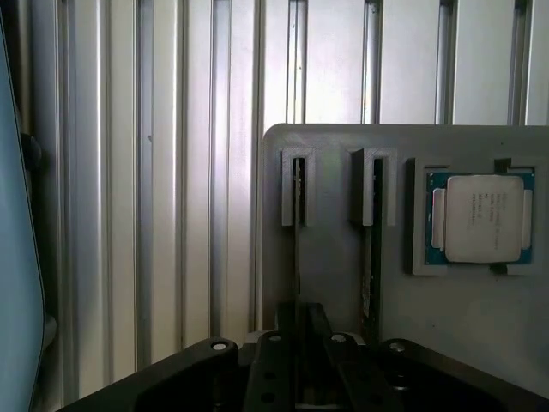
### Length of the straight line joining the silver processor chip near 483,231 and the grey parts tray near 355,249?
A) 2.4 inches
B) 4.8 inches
A

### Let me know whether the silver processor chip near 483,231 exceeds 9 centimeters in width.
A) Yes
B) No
B

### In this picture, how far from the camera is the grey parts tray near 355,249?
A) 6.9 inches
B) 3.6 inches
A

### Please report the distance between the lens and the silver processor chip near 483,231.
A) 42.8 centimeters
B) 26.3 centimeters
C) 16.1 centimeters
C

